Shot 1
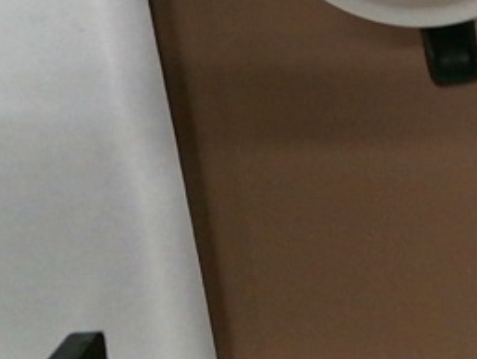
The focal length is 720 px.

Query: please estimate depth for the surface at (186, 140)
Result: Approx. 0.331 m
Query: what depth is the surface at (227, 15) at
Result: Approx. 0.295 m
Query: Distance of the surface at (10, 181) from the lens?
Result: Approx. 0.365 m
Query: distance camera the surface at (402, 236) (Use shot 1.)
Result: Approx. 0.328 m
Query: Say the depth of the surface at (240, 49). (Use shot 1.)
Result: Approx. 0.301 m
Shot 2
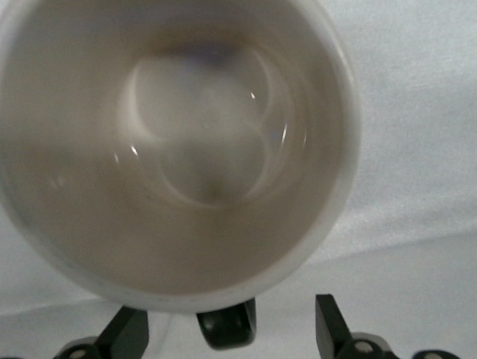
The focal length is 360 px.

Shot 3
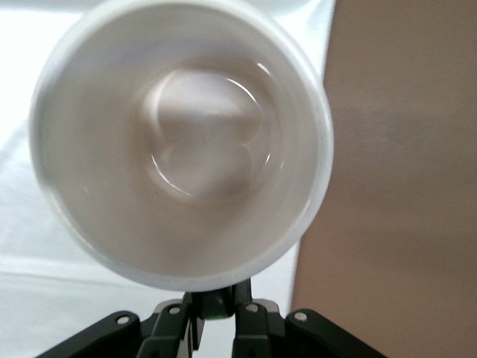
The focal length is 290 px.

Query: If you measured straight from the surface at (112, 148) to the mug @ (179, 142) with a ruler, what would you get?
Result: Approx. 0.040 m
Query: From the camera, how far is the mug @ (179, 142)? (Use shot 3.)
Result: Approx. 0.178 m
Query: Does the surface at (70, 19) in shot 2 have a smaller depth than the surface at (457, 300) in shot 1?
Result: Yes
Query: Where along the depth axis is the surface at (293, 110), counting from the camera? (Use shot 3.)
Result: Approx. 0.138 m
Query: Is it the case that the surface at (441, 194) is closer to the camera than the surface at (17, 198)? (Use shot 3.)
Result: Yes
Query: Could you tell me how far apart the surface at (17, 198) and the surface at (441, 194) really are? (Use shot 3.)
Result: Approx. 0.460 m
